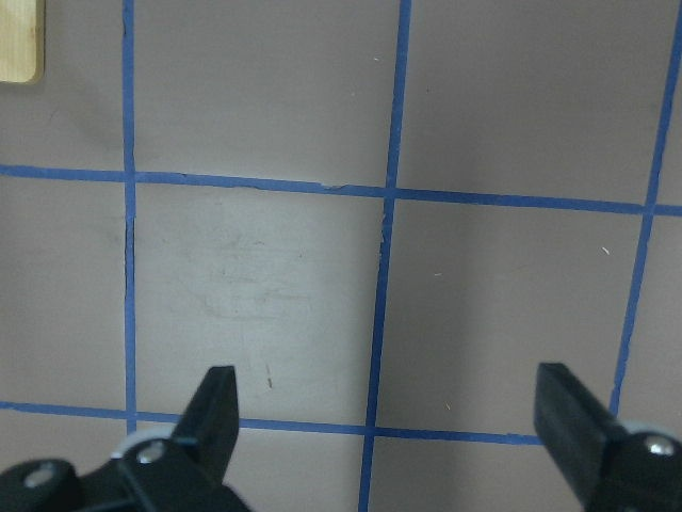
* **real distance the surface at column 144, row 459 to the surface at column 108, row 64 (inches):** 17.1
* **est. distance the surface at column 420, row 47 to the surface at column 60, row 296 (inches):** 15.9
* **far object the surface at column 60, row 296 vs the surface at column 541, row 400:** surface at column 60, row 296
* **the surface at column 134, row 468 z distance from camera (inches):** 3.7
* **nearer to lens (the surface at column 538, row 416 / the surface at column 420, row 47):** surface at column 538, row 416
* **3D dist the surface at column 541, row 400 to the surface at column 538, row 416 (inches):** 0.2
